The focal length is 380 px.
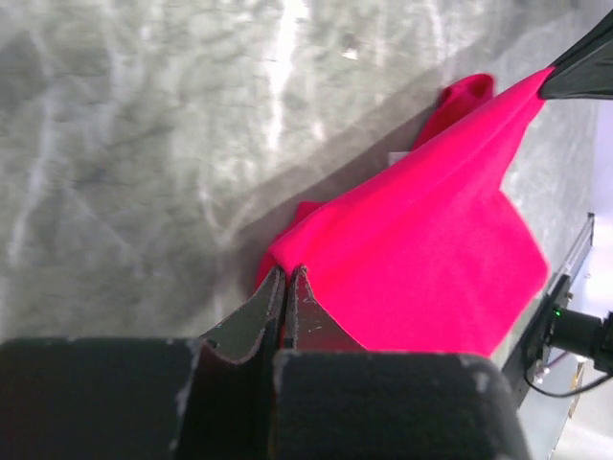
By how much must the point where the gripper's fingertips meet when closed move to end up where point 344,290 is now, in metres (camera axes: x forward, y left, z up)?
(0.055, -0.027, -0.014)

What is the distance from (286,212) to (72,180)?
9.3 centimetres

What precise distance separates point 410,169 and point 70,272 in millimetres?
156

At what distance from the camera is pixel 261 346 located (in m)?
0.075

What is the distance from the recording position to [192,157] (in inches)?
5.76

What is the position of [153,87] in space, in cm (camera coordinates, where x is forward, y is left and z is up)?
(13.2, 5.4, 5.1)

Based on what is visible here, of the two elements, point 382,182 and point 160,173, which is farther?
point 382,182

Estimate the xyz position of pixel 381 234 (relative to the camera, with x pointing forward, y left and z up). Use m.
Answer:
(0.209, -0.043, -0.001)

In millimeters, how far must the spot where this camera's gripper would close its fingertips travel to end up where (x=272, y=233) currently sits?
37

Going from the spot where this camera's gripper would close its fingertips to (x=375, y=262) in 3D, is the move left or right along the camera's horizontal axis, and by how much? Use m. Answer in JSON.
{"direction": "right", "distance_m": 0.047}

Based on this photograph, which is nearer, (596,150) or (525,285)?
(525,285)

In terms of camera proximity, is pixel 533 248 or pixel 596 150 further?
pixel 596 150

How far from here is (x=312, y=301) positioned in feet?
0.353

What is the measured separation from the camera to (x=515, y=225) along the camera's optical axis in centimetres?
32.4

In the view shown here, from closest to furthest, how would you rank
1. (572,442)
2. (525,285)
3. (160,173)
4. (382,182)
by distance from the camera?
(160,173) → (382,182) → (525,285) → (572,442)

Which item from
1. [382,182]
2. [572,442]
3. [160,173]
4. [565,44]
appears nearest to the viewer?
[160,173]

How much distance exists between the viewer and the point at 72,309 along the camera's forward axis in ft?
0.413

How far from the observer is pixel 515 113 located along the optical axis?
0.790 feet

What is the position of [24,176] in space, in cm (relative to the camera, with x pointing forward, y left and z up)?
(11.1, 8.4, 1.7)

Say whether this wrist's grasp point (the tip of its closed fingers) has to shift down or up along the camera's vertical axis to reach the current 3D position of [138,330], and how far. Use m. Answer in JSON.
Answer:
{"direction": "down", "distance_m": 0.020}

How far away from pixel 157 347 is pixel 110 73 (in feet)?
0.393

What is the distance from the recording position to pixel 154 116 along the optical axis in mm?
134

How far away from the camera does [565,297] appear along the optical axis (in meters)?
0.630

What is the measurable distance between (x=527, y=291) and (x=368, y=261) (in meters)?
0.205

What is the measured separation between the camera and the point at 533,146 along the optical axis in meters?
0.420

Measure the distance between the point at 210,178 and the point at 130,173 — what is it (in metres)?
0.031

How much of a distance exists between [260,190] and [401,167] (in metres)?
0.075
